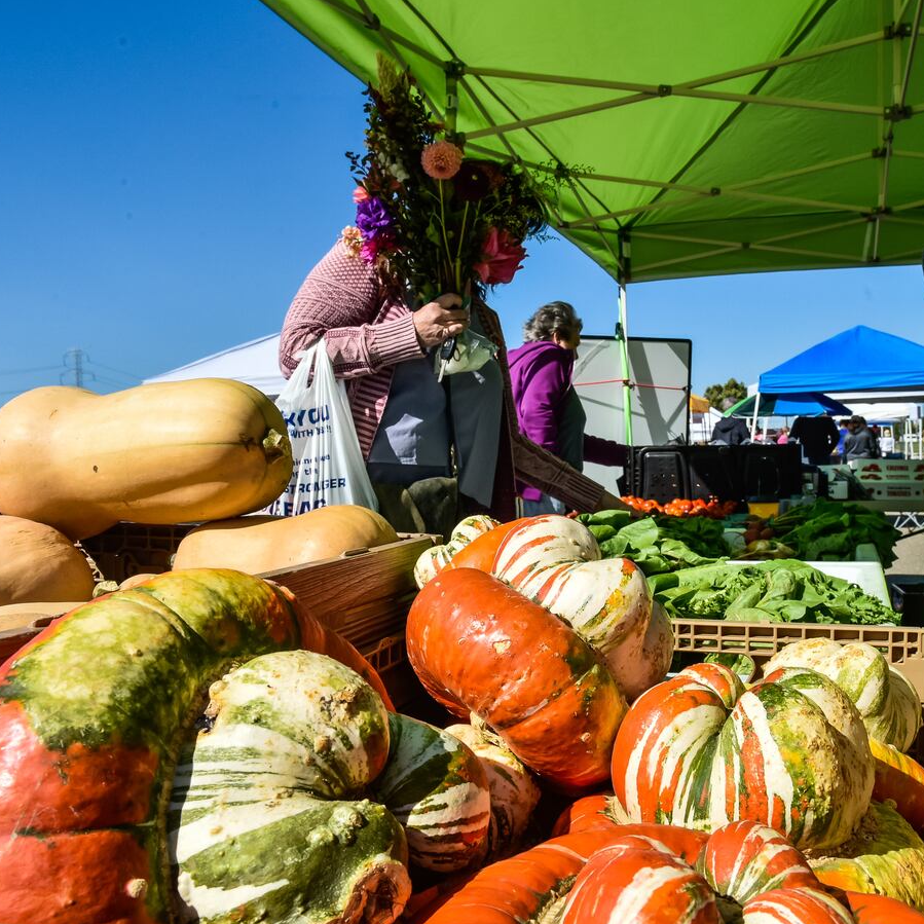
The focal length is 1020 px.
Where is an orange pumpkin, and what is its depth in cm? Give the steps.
Pixel: (516, 675)
Edge pixels: (422, 590), (610, 761)
Size in the image = sqrt((610 - 422)^2 + (761 - 590)^2) = 254 px
Physical size ≈ 17.0 cm
Distance = focal length * physical size / size in the image = 1020 * 17.0 / 254 = 68.3 cm
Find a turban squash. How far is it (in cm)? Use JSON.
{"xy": [194, 782], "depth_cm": 48.8}
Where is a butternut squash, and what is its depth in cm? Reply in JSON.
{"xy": [135, 453], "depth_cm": 96.2}
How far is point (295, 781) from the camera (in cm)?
50.0
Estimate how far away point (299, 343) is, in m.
1.373
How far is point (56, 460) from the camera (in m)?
0.972
